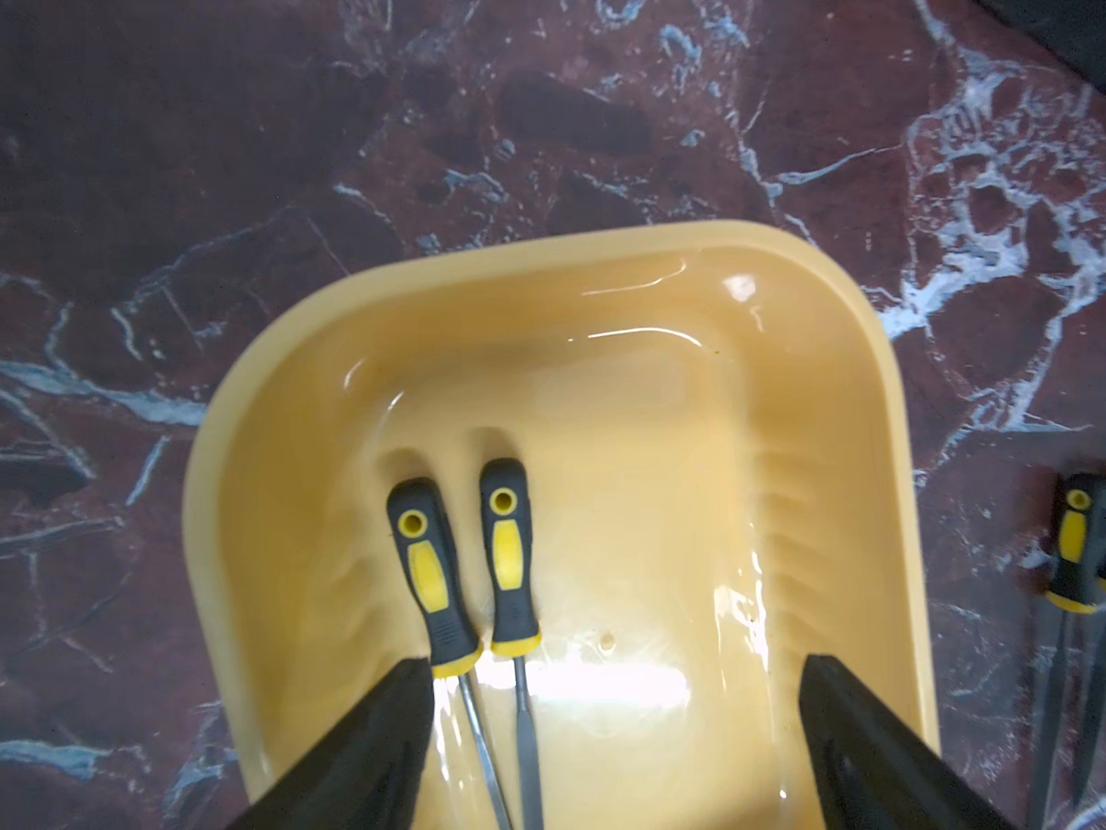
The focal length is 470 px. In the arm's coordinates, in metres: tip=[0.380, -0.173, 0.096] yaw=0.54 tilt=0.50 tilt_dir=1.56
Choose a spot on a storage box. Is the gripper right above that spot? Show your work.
Storage box: at (601, 247)
Going straight down, the gripper lands at: (559, 553)
Gap right in the picture ≈ -0.001 m
Gap up in the picture ≈ 0.084 m
Picture right, in the arm's axes = (cos(yaw), sin(yaw)) = (cos(0.54), sin(0.54)) = (0.858, 0.514)
Picture up, in the arm's axes = (-sin(yaw), cos(yaw)) = (-0.514, 0.858)
Move = gap right * picture right + gap up * picture up = -0.001 * (0.858, 0.514) + 0.084 * (-0.514, 0.858) = (-0.044, 0.072) m
New position = tip + move = (0.380, -0.173) + (-0.044, 0.072) = (0.336, -0.101) m
Length of the move = sqrt((-0.044)^2 + 0.072^2) = 0.084 m
Lined up (within 0.02 m)? 0.084 >= 0.02, so no
